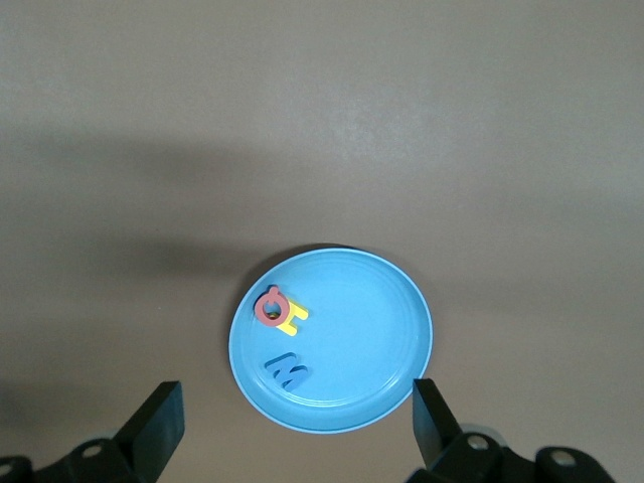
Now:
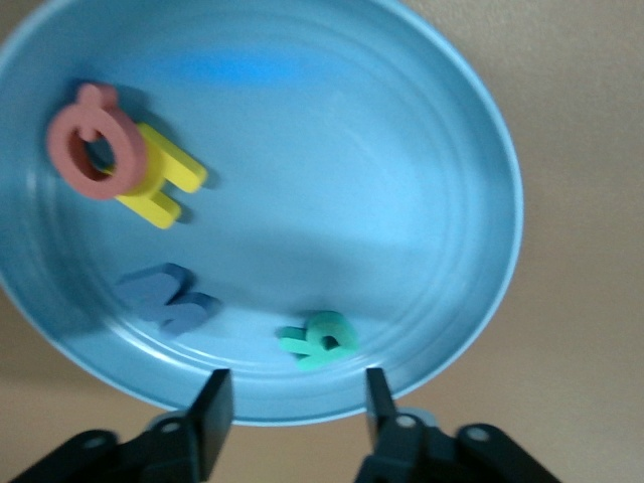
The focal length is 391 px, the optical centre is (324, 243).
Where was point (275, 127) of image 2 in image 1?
[333, 291]
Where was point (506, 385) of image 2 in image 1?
[455, 399]
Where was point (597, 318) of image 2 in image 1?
[484, 354]
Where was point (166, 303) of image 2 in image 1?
[290, 371]
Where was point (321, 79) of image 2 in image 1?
[349, 273]
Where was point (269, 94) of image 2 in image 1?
[331, 280]
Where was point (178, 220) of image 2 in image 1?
[297, 331]
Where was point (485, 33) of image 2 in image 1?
[402, 251]
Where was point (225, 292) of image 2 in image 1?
[314, 363]
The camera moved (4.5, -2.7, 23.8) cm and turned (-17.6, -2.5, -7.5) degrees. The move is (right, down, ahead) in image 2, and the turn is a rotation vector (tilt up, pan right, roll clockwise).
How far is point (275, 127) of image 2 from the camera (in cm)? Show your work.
In image 1: (333, 291)
Lens distortion: small
With the camera's turn undone = (333, 291) rotated by (17.6, 2.5, 7.5) degrees = (352, 172)
Shift in x = 352 − 275 = 77 px
Pixels from centre = 352 − 324 = 28 px
Depth = (focal length × move right − pixels from centre × move ahead) ÷ shift = (391 × 4.5 − 28 × 23.8) ÷ 77 = (1759.5 − 666.4) ÷ 77 = 1093.1 ÷ 77 = 14.2 cm
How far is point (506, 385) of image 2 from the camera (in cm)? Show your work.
In image 1: (455, 399)
Lens distortion: small
With the camera's turn undone = (455, 399) rotated by (17.6, 2.5, 7.5) degrees = (451, 288)
Shift in y = 288 − 385 = -97 px
Pixels from centre = 288 − 243 = 45 px
Depth = (focal length × move down − pixels from centre × move ahead) ÷ shift = (391 × (-2.7) − 45 × 23.8) ÷ (-97) = (-1055.7 − 1071) ÷ (-97) = -2126.7 ÷ (-97) = 21.9 cm
